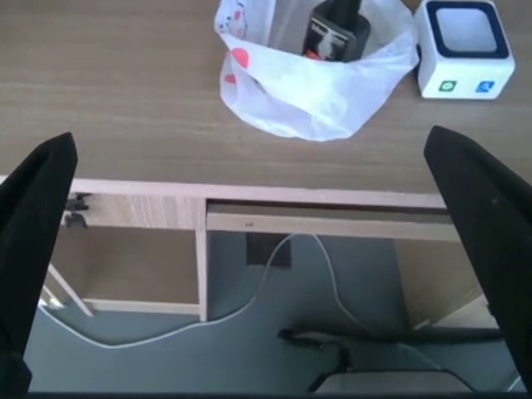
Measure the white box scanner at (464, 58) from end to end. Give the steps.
True span ≈ 11.9 cm
Edge pixels: (464, 0), (464, 98)
Span in the image = 98 − 0 = 98 px
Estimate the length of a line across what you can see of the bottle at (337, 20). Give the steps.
True span ≈ 5.9 cm
Edge pixels: (312, 15), (368, 27)
Span in the image = √((368 − 312)² + (27 − 15)²) = 57 px
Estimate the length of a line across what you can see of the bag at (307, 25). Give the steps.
True span ≈ 23.1 cm
Edge pixels: (214, 25), (413, 25)
Span in the image = 413 − 214 = 199 px
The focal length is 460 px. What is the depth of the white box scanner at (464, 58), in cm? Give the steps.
Distance = focal length × true span ÷ span in the image = 460 × 11.9 ÷ 98 = 55.9 cm
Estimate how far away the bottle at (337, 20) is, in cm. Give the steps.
Distance = focal length × true span ÷ span in the image = 460 × 5.9 ÷ 57 = 47.6 cm
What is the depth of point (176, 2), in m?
0.646
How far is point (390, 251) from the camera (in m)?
1.190
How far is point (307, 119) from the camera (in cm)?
46.7
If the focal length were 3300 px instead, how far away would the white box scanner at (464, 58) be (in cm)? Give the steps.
Distance = focal length × true span ÷ span in the image = 3300 × 11.9 ÷ 98 = 400.7 cm
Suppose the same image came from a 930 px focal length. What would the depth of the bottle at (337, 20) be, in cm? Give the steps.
Distance = focal length × true span ÷ span in the image = 930 × 5.9 ÷ 57 = 96.3 cm
